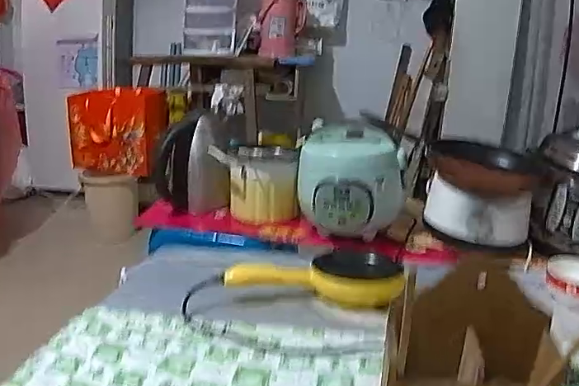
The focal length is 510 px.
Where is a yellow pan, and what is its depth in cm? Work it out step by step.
Pixel: (344, 277)
Edges: (226, 271), (404, 282)
Size in the image = √((404 − 226)² + (282 − 271)²) = 178 px
Actual size ≈ 27.2 cm
Distance = focal length × actual size ÷ size in the image = 510 × 27.2 ÷ 178 = 77.9 cm
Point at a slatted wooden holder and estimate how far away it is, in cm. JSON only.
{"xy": [473, 363], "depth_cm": 39.3}
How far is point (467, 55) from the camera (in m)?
2.170
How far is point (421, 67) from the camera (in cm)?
234.6
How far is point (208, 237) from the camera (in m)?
1.020
